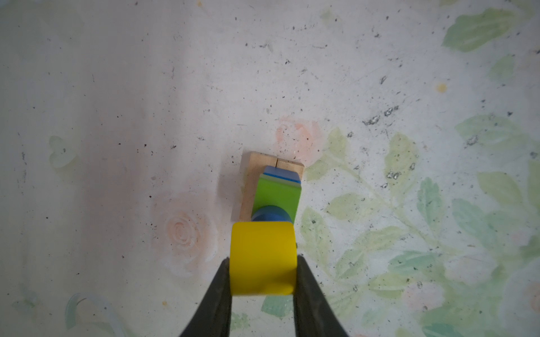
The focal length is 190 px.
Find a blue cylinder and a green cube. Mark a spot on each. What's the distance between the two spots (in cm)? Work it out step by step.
Blue cylinder: at (270, 214), depth: about 11.8 cm
Green cube: at (278, 192), depth: about 12.8 cm
Difference across the image: about 1.2 cm
Depth difference = 12.8 - 11.8 = 1.0 cm
Total distance = sqrt(difference across the image^2 + depth difference^2) = sqrt(1.2^2 + 1.0^2) = 1.6 cm
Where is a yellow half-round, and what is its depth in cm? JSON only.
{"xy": [263, 248], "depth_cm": 8.4}
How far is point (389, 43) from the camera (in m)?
0.162
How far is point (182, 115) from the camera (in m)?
0.188
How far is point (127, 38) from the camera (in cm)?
18.3
